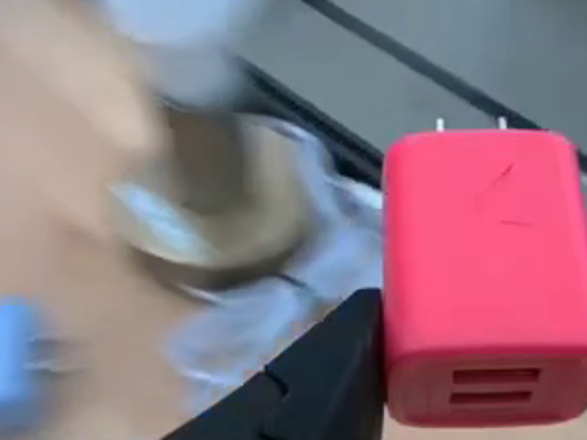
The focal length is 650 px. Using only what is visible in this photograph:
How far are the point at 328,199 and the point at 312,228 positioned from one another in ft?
0.063

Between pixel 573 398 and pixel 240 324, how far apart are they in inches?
7.93

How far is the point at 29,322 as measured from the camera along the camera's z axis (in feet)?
0.886

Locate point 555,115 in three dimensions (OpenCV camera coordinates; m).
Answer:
(0.701, -0.281, 1.645)

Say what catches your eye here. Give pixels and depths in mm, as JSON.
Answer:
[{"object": "red charger", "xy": [495, 276], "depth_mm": 84}]

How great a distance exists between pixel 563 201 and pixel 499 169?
0.011 meters

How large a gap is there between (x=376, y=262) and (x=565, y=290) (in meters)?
0.201

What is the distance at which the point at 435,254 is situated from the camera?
3.44 inches

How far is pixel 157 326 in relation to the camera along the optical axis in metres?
0.299

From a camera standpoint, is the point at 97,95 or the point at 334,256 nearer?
the point at 334,256

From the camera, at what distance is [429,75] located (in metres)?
1.764

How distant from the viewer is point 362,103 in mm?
1671

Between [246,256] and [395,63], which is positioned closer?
[246,256]

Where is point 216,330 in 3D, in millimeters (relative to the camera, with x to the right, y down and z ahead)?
(-30, 46, 281)

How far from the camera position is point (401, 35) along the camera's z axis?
1.870m

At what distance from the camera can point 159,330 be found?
0.297 m

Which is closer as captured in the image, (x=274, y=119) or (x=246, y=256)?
(x=246, y=256)

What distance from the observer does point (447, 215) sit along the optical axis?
90 mm
